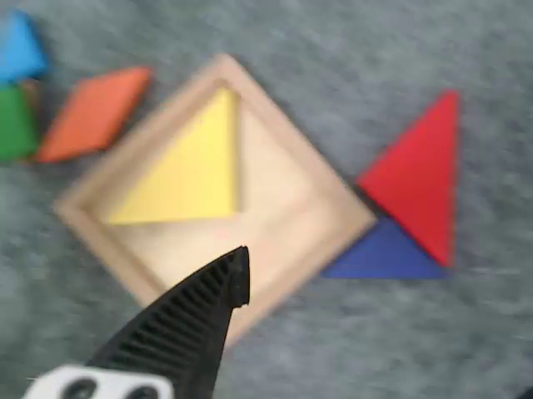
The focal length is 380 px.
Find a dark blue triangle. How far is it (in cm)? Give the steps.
Position in the image: (383, 253)
Edges: (383, 218), (383, 277)
Size in pixels = 277 - 218 = 59 px
Real size ~ 3.3 cm
Depth = focal length * real size / size in pixels = 380 * 3.3 / 59 = 21.3 cm
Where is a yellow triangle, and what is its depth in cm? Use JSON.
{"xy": [192, 170], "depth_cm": 21.8}
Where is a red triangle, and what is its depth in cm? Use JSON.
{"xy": [416, 178], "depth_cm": 20.7}
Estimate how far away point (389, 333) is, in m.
0.219
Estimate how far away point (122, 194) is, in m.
0.223
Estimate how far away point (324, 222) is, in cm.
21.7
